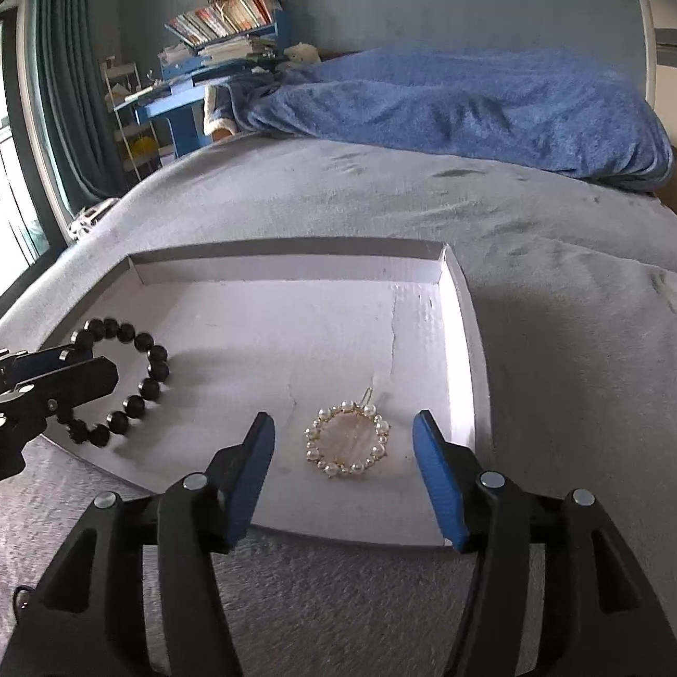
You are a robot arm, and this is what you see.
How far away does the blue blanket at (548, 111) sit from the point where this was shot (millimeters)? Answer: roughly 520 millimeters
How far do you reckon the blue blanket at (548, 111) is from the round pearl hair clip at (334, 468) (millimeters)? Answer: roughly 913 millimeters
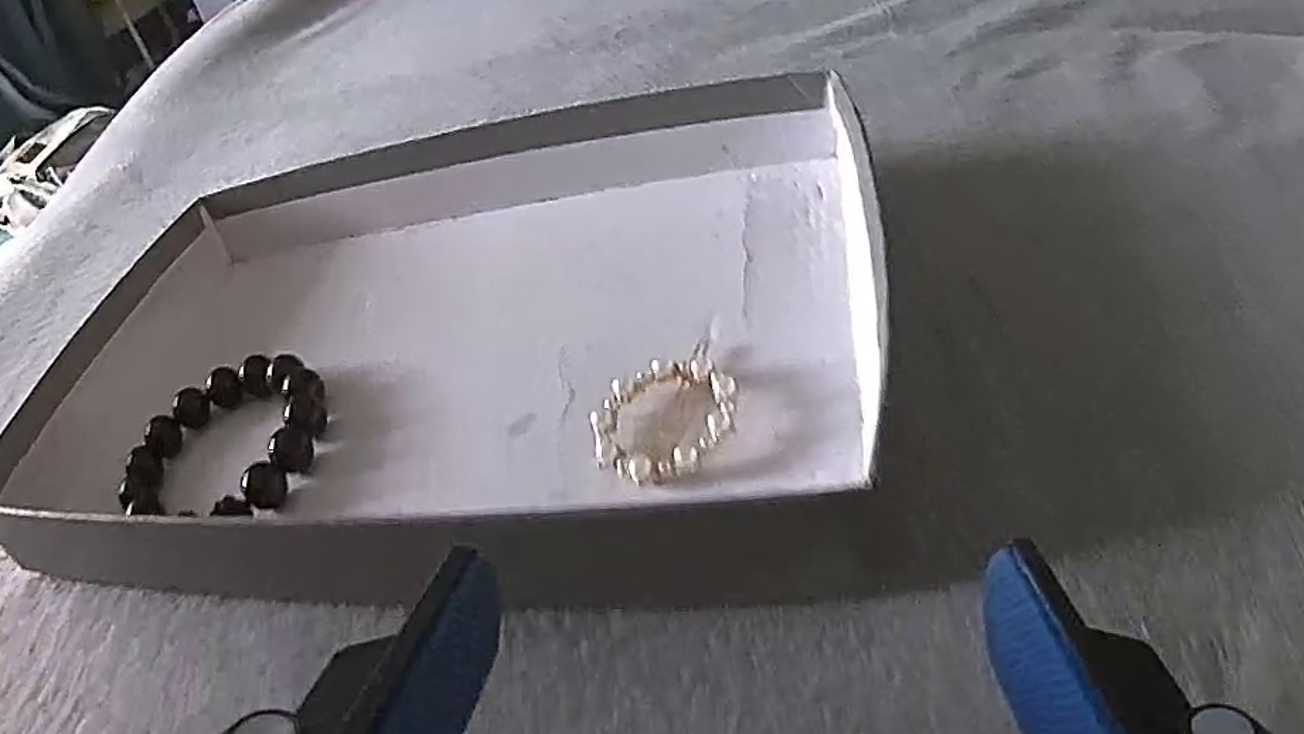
How far away does the round pearl hair clip at (677, 461) sit from the point where this was shot (millimeters)? Answer: roughly 209 millimeters
How far do you reckon the round pearl hair clip at (677, 461) is from the shallow white tray at (473, 281) (millimeters)? Answer: roughly 131 millimeters
